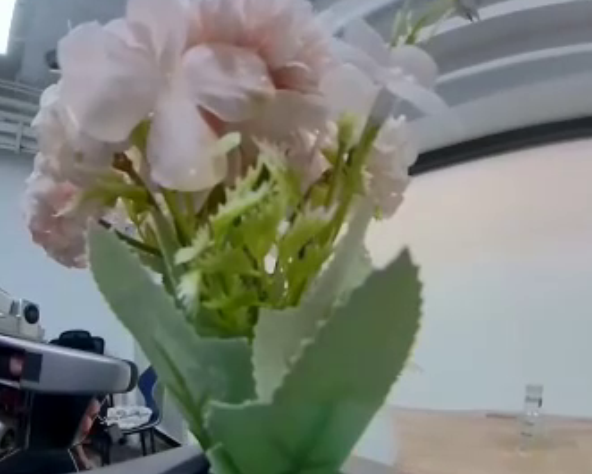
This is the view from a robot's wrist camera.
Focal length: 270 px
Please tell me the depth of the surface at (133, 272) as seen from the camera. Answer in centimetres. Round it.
Around 7 centimetres

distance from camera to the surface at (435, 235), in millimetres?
Around 1196 millimetres

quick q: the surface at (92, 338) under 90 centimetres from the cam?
No

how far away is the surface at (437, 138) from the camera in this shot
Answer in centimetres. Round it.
Around 113 centimetres

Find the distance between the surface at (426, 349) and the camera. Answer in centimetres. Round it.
Around 109 centimetres

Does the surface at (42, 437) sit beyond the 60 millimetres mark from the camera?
Yes

